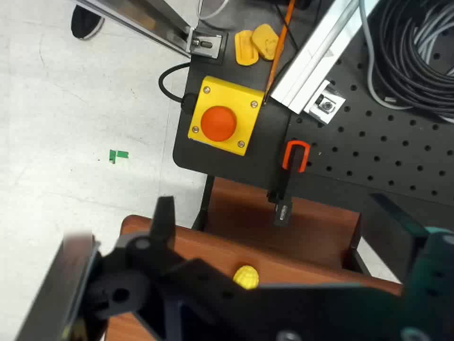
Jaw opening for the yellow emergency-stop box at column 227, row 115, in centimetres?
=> 8.0cm
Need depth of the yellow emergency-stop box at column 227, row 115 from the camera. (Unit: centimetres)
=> 43.7cm
